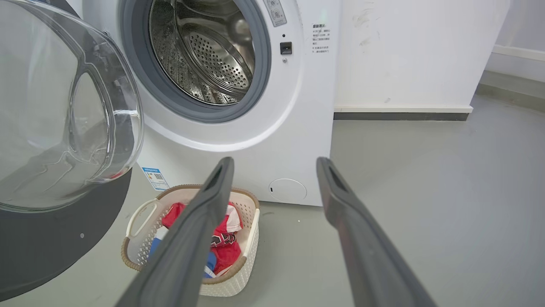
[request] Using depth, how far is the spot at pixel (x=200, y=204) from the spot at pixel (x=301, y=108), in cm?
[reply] roughly 39.9 cm
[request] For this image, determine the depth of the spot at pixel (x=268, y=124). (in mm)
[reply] roughly 513 mm
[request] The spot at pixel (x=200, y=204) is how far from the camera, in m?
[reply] roughly 0.082 m
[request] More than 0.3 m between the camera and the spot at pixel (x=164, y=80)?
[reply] yep
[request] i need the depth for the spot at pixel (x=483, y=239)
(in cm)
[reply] roughly 53.7 cm
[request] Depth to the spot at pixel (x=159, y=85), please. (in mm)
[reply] roughly 534 mm
